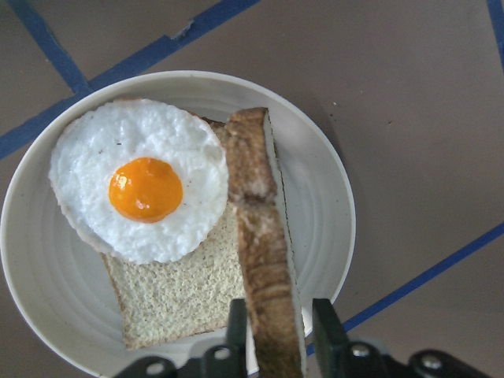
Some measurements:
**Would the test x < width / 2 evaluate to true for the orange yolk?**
Yes.

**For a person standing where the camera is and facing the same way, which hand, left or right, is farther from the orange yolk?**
Right.

